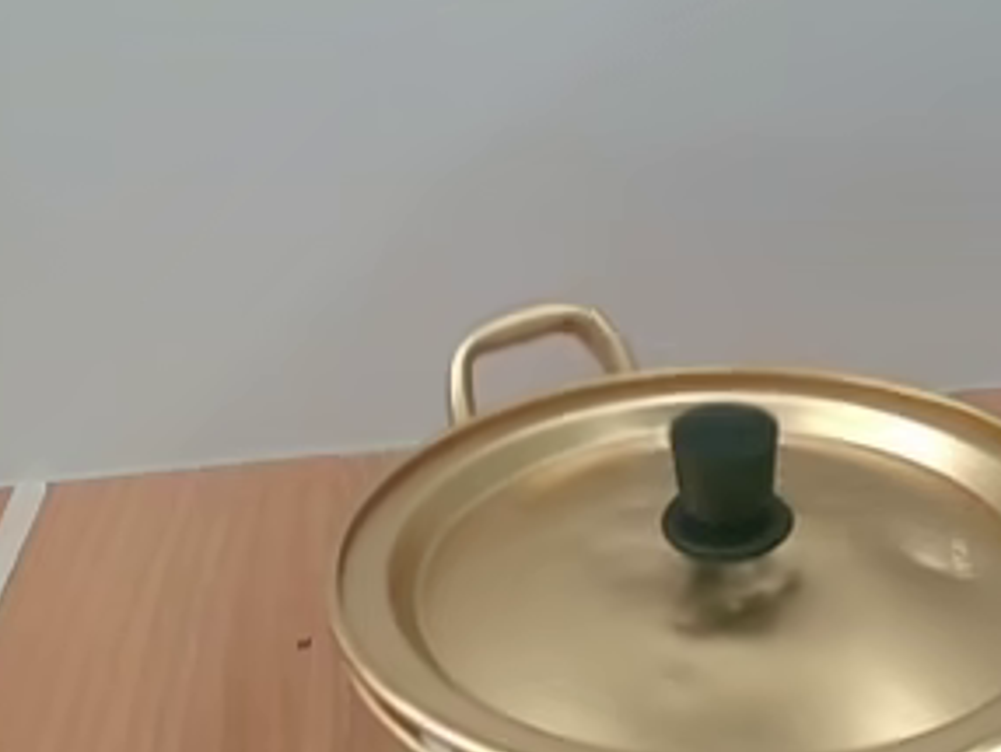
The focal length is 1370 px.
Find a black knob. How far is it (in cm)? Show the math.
Pixel: (722, 515)
Edge pixels: (728, 403), (728, 561)
Span in pixels = 561 - 403 = 158 px
Actual span ≈ 3.3 cm
Depth = focal length * actual span / span in pixels = 1370 * 3.3 / 158 = 28.6 cm
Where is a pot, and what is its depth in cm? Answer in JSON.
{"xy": [785, 631], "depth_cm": 26.5}
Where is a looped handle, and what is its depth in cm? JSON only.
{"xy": [519, 327], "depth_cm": 36.7}
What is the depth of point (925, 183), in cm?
47.4
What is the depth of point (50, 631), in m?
0.412
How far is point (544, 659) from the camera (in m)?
0.266
